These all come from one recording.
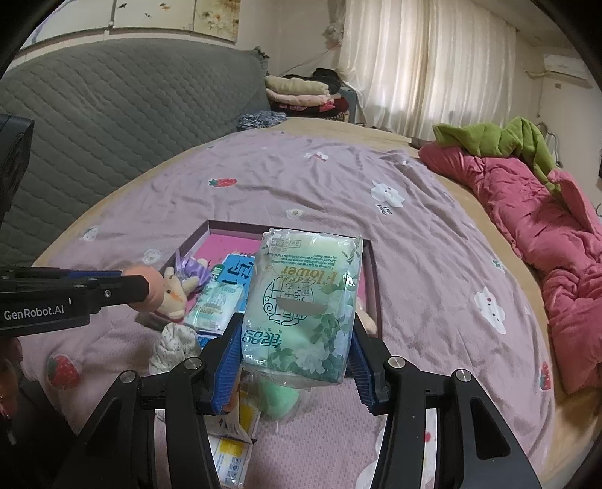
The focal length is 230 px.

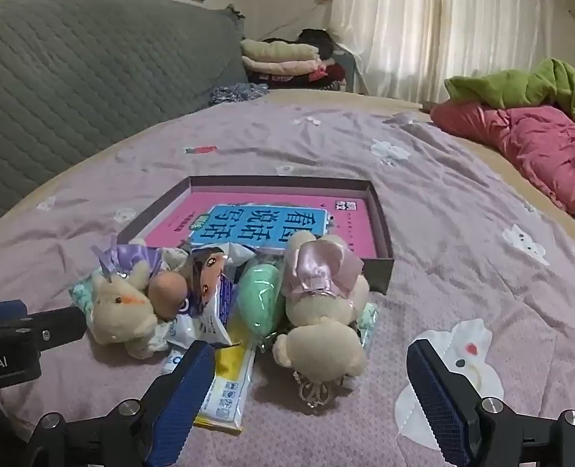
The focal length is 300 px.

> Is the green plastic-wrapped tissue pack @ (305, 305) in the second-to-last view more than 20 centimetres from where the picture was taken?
no
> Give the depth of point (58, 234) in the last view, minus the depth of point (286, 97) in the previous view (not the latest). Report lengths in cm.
-112.8 centimetres
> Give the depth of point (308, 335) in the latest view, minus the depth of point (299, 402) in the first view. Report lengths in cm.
-2.8 centimetres
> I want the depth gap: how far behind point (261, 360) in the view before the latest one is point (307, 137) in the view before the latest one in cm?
83.1 centimetres
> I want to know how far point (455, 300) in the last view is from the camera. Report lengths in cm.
26.5 centimetres
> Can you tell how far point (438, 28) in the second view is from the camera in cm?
205.0 centimetres
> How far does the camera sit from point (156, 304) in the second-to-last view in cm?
15.1 centimetres
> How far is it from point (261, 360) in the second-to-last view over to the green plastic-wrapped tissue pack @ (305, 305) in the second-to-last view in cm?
3.3 centimetres
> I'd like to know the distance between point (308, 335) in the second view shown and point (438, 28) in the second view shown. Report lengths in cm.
300.4 centimetres
